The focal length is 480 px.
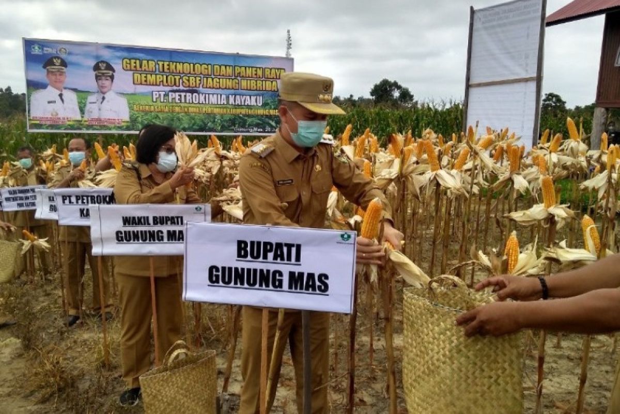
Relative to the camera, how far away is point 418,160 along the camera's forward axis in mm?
5098

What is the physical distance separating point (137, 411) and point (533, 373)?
3.33 meters

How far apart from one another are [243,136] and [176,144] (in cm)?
914

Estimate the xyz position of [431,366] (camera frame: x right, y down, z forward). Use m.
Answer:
(0.50, 0.65, 1.97)

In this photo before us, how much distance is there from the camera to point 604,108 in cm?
1445

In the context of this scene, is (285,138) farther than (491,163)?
No

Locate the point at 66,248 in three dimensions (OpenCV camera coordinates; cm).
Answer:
(-263, 45, 522)

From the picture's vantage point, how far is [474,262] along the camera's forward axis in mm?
2332

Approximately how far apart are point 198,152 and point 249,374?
2.75 m

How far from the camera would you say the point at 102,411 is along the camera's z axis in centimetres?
371

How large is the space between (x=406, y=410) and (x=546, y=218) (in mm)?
1838

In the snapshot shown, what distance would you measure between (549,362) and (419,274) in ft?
9.35

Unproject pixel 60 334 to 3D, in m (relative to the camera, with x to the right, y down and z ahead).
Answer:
(-2.73, 1.39, 5.28)

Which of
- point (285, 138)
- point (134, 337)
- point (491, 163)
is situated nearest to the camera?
point (285, 138)

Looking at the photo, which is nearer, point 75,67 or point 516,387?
point 516,387

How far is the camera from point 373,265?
7.90ft

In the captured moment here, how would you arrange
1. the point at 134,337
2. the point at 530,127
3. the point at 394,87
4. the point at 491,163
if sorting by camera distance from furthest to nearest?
1. the point at 394,87
2. the point at 530,127
3. the point at 491,163
4. the point at 134,337

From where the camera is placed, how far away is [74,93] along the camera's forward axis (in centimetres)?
1042

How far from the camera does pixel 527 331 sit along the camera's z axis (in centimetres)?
445

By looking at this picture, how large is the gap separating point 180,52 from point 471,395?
11.0 m

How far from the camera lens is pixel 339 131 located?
18.8 m

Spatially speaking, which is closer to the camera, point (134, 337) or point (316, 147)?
point (316, 147)

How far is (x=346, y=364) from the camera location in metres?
4.47
